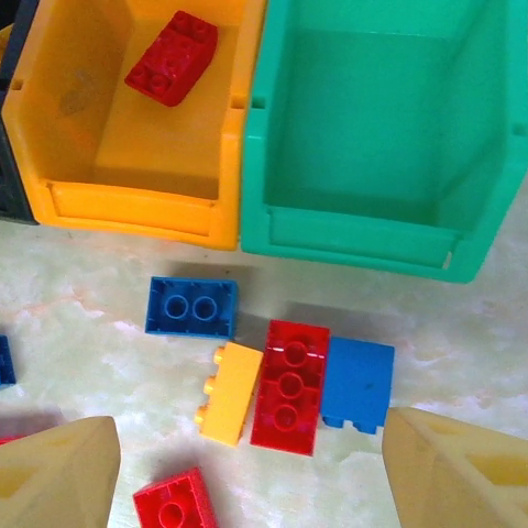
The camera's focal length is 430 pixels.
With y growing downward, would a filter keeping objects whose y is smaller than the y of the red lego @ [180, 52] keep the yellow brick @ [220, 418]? no
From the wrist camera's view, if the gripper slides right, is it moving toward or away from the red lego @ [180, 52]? away from
